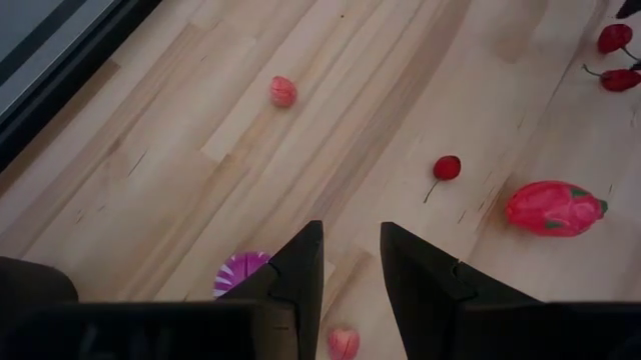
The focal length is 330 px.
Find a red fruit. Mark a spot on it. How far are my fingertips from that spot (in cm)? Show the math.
Where the fingertips would meet: at (352, 239), depth ≈ 11.0 cm
Red fruit: at (553, 208), depth ≈ 25.4 cm
Ahead = object depth - fingertip depth = 25.4 - 11.0 = 14.4 cm
Right of the fingertips ≈ 17.2 cm
Down from the fingertips ≈ 0.1 cm
Distance = sqrt(ahead^2 + right^2 + down^2) = sqrt(14.4^2 + 17.2^2 + 0.1^2) = 22.4 cm
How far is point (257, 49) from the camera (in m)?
0.324
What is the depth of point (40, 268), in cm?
24.7
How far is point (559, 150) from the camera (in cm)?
31.1
